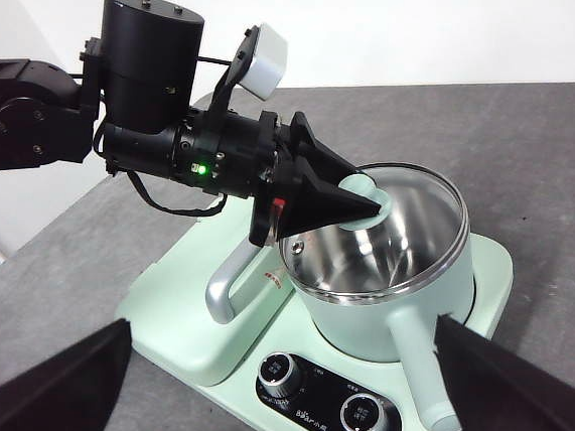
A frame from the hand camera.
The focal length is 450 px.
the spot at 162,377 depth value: 52cm.
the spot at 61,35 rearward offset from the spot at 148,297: 81cm.
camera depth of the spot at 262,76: 27cm.
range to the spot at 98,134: 31cm.
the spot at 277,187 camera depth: 31cm.
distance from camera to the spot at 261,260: 45cm.
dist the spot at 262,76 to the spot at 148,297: 31cm.
